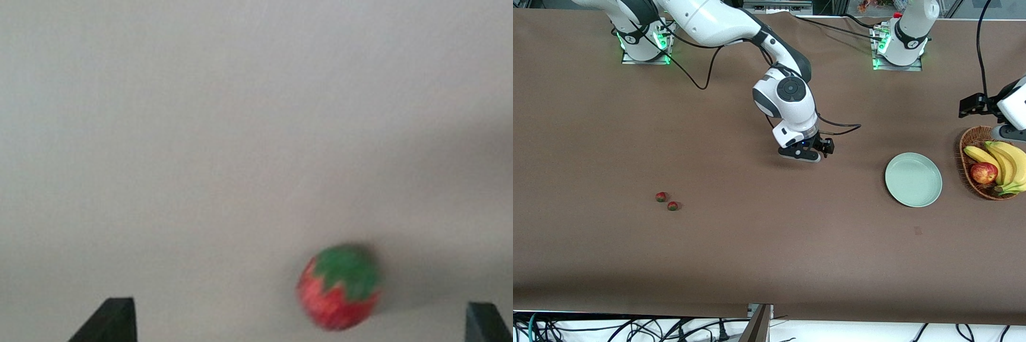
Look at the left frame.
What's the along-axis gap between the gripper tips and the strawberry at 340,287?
About 5.5 cm.
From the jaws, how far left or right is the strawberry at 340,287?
1.0 cm to the right to line up with the strawberry at 340,287.
